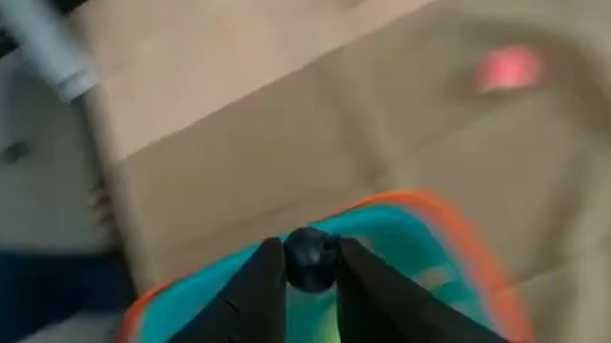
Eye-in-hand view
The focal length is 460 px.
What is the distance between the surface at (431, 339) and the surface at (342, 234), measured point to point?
Approximately 8.7 inches.
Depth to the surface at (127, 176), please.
It's about 17.3 inches away.
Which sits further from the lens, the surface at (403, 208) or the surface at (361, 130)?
Looks like the surface at (361, 130).
